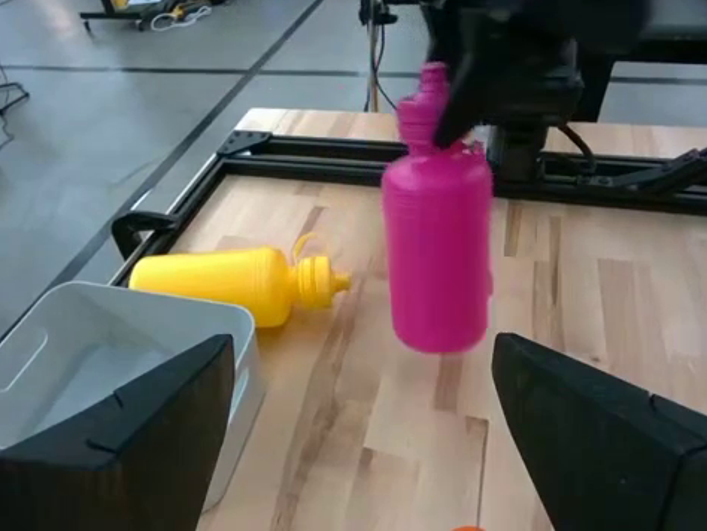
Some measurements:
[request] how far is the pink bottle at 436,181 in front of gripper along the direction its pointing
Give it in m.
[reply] 0.209 meters
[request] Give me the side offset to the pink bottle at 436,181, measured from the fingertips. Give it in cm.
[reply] right: 6.0 centimeters
